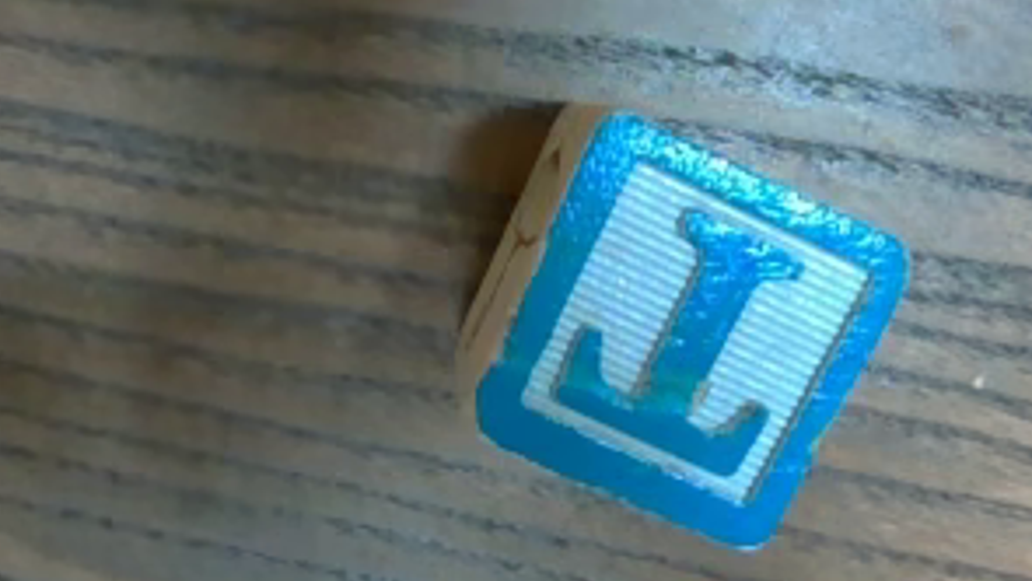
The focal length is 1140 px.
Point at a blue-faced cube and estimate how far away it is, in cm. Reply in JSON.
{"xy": [683, 302], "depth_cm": 9.5}
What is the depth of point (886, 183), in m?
0.121
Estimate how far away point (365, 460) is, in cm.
13.0
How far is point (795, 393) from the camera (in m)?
0.097
